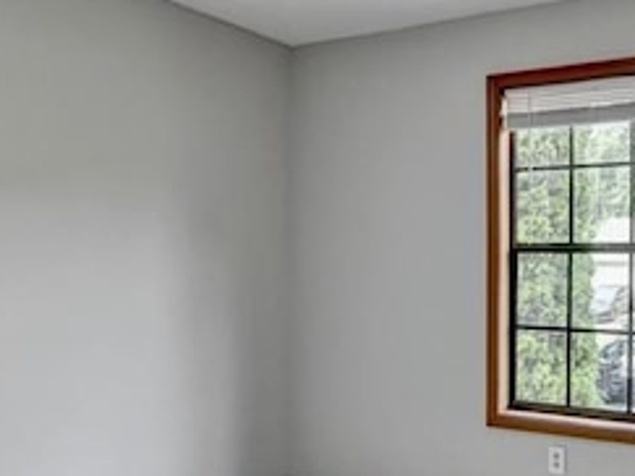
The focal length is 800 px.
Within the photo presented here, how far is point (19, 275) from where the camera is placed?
3287 millimetres

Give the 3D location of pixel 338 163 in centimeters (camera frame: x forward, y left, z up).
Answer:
(425, -13, 39)

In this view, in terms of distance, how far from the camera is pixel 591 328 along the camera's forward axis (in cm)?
345

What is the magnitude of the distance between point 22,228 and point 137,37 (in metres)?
0.98

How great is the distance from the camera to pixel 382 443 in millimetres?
4063

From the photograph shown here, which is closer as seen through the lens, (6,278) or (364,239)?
(6,278)

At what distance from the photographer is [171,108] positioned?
3.85 meters

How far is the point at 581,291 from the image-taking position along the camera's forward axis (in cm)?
348

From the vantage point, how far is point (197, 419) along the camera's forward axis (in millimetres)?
3967

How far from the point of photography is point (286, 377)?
4447mm

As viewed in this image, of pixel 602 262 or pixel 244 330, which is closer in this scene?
pixel 602 262

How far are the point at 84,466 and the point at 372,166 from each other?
1.85 metres

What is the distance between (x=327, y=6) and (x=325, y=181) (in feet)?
3.15

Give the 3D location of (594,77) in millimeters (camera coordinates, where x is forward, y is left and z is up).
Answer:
(3301, -1198, 698)

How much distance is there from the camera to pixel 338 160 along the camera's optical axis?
13.9 feet

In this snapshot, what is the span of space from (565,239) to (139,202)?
189cm

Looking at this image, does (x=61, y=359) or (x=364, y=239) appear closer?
(x=61, y=359)

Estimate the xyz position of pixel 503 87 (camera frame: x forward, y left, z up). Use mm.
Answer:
(3626, -867, 700)

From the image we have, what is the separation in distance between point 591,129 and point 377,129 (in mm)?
1122

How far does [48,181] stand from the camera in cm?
338

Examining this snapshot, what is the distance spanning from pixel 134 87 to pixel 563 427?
2380mm
